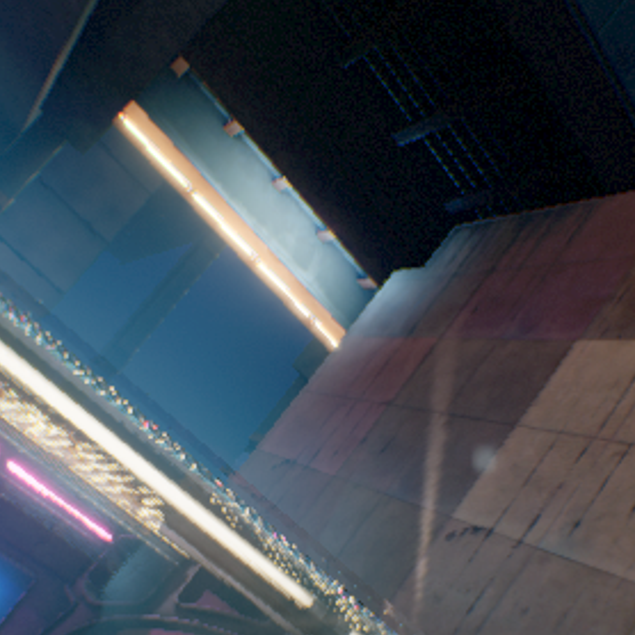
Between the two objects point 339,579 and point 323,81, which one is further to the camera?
point 323,81

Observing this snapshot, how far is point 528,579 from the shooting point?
753 centimetres

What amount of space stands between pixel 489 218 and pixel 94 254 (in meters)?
22.1

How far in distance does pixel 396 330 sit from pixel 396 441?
3.31 m

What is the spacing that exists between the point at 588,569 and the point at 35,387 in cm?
637

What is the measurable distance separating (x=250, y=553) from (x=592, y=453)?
6.47 metres

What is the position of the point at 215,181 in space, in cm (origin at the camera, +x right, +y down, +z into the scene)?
(-255, -314, 1908)

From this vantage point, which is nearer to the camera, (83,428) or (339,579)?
(83,428)

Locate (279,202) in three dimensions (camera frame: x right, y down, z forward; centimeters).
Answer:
(-101, -276, 1991)

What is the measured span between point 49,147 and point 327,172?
1053 cm

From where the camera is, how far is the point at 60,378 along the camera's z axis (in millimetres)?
2636

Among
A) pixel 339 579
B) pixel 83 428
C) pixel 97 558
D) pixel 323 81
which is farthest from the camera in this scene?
pixel 323 81

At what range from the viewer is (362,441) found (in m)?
12.0

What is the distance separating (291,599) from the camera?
306cm

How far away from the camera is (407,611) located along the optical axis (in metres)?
8.33

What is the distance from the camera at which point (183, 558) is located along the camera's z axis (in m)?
9.44

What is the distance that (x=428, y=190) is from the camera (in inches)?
608

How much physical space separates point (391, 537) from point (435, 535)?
764 millimetres

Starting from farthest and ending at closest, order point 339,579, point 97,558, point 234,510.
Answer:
point 97,558 → point 339,579 → point 234,510

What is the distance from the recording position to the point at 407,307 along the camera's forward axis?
14.5m

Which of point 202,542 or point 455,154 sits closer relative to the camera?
point 202,542

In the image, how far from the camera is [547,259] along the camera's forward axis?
12268mm

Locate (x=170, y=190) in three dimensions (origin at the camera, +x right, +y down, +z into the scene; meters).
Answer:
(-12.04, -9.57, 62.21)
